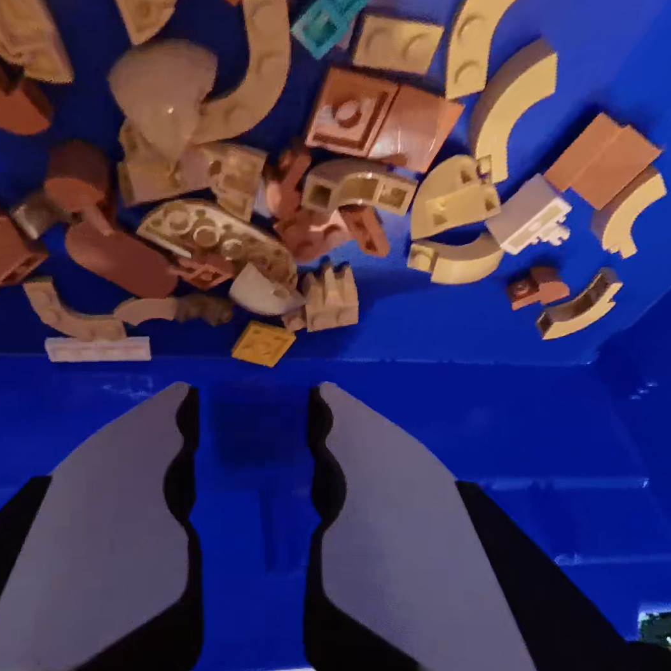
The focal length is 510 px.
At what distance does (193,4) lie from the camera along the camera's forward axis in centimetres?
10.5

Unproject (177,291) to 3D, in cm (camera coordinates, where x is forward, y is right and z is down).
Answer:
(15.3, -4.9, -1.2)

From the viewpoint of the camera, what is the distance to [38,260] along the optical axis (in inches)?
4.96

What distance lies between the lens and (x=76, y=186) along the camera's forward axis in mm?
107

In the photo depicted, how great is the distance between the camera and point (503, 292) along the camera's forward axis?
18.0 centimetres

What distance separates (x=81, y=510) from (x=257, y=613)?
0.073 meters

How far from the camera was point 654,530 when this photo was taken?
18.2cm

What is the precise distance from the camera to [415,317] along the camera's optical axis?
0.596 feet

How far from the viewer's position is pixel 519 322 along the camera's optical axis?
19.4cm

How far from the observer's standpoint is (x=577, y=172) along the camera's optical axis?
142 millimetres

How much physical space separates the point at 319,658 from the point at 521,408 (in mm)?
148

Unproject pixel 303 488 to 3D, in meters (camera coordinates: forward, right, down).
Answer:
(0.155, -0.011, 0.049)

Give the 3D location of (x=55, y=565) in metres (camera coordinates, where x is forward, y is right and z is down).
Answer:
(0.065, -0.042, 0.034)

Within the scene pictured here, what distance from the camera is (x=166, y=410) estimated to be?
107 mm
